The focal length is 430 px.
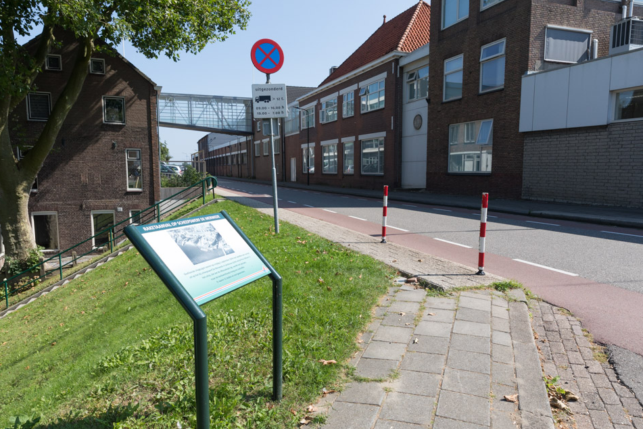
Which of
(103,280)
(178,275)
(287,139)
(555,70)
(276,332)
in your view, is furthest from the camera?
(287,139)

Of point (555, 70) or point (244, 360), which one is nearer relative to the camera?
point (244, 360)

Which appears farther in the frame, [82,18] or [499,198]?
[499,198]

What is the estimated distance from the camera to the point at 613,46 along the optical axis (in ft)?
57.4

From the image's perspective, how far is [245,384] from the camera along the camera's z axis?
319 centimetres

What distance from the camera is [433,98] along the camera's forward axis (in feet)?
74.9

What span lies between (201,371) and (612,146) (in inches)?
657

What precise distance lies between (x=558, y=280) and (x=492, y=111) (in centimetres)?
1463

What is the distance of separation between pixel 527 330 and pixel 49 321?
32.2 ft

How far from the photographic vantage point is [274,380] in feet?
9.71

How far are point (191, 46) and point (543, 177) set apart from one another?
1504 cm

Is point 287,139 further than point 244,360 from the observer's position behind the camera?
Yes

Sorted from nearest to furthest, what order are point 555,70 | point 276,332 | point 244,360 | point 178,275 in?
1. point 178,275
2. point 276,332
3. point 244,360
4. point 555,70

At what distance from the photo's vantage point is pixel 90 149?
2411 centimetres

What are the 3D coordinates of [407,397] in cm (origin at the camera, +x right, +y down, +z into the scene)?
(59, 126, 293)

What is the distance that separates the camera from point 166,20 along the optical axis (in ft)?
50.6

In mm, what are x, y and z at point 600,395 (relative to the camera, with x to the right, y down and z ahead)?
(2080, 1350, 3181)

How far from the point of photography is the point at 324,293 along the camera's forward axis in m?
4.99

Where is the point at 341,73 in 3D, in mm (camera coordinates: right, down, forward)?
(1524, -10548, 32375)

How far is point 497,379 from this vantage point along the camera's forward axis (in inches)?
125

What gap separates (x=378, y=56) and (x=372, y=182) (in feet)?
26.3

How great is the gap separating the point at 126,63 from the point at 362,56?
15.6m

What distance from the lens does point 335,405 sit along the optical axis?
2.88 meters
